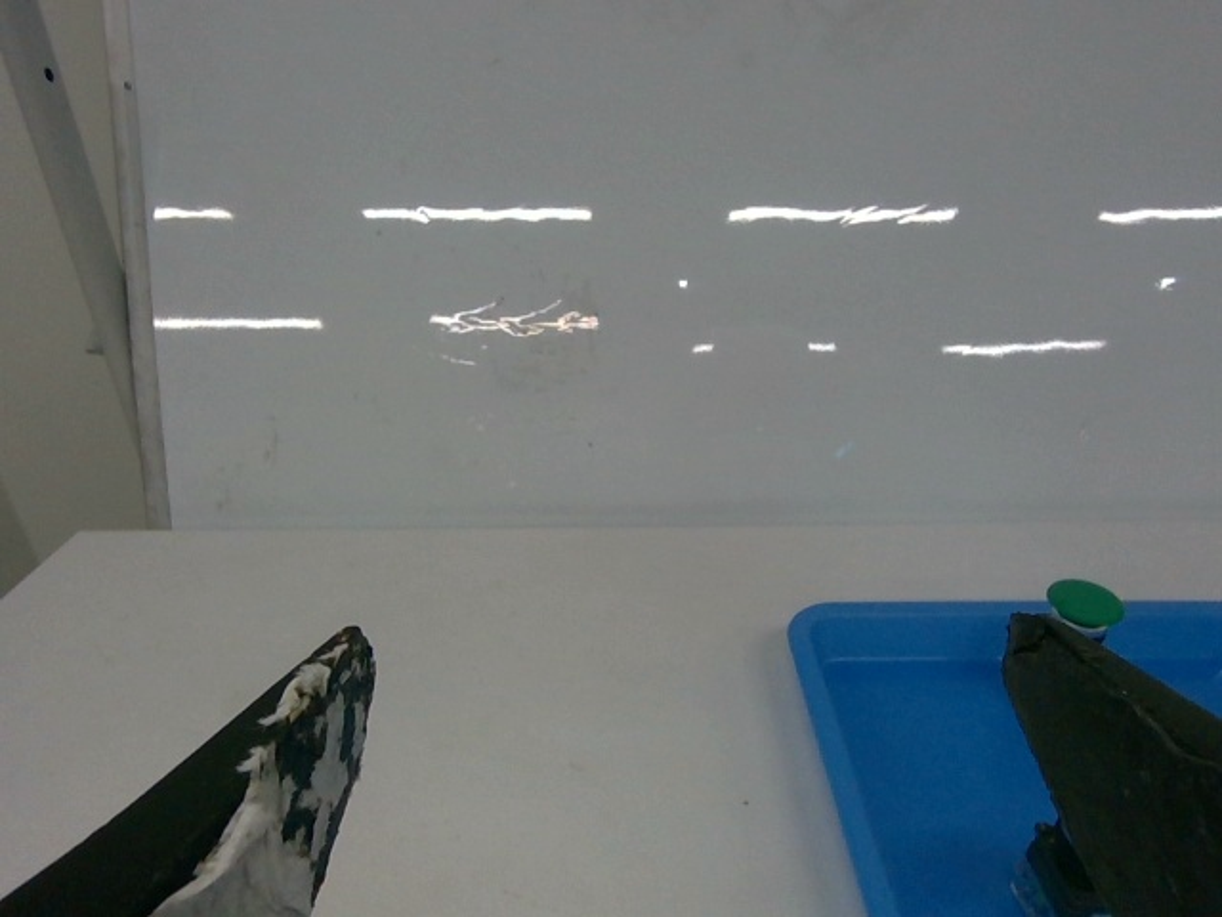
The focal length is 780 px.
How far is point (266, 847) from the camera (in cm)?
7.2
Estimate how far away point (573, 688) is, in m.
0.47
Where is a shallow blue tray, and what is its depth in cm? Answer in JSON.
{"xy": [905, 822], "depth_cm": 38.5}
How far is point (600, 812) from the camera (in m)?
0.40
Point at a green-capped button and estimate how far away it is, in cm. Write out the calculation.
Position in the image: (1083, 602)
Endpoints: (1051, 603), (1121, 603)
Size in pixels = 1121 - 1051 = 70 px
Physical size: about 3.8 cm
Distance from the camera = focal length * physical size / size in pixels = 780 * 3.8 / 70 = 42.3 cm
